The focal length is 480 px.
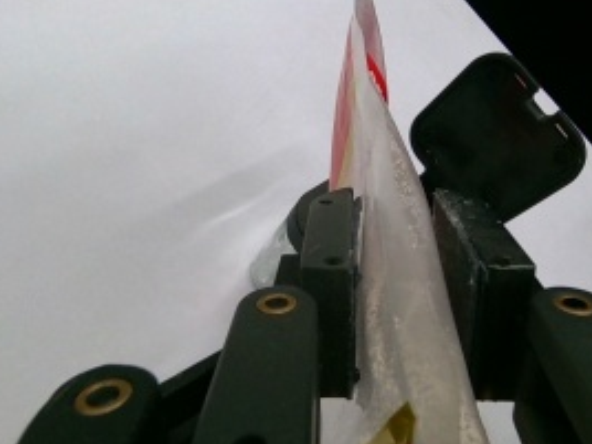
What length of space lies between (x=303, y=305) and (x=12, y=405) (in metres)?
0.213

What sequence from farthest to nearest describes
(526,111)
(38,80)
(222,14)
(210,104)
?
(222,14) → (210,104) → (38,80) → (526,111)

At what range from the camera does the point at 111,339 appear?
0.837 feet

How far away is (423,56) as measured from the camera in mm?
445

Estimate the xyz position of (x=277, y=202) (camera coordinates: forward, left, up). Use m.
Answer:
(0.325, 0.012, 0.013)

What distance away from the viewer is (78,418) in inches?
2.27

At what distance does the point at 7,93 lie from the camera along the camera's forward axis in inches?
11.41

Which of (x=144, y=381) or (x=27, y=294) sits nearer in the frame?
(x=144, y=381)

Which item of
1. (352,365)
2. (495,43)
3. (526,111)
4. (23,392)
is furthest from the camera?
(495,43)

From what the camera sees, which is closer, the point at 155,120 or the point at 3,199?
the point at 3,199

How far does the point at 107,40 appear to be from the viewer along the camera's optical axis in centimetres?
32.9

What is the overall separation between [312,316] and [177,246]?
227 mm

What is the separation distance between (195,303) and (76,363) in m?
0.064

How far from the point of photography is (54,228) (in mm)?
267

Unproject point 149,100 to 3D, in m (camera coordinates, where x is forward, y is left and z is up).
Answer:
(0.321, 0.094, 0.079)

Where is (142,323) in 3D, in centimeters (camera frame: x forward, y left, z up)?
(26.3, 8.0, -5.4)

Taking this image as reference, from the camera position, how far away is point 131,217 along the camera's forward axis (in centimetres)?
28.5

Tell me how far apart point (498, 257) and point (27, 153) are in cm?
27.4

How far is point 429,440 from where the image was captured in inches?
2.71

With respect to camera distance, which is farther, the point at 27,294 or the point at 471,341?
the point at 27,294

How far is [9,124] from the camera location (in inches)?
11.13

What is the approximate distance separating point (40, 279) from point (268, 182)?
5.65 inches

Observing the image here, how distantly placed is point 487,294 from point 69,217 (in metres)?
0.249
